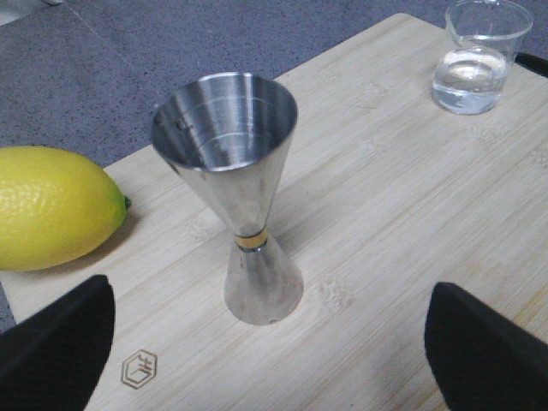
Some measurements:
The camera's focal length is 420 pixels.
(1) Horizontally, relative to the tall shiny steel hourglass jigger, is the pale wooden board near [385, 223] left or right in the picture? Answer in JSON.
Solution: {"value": "right"}
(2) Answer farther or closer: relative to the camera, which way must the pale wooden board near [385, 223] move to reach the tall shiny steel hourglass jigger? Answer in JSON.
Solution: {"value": "closer"}
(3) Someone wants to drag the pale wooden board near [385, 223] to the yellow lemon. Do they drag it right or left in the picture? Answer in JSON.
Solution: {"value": "left"}
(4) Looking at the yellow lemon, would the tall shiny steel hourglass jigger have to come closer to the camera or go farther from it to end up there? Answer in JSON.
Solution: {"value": "farther"}
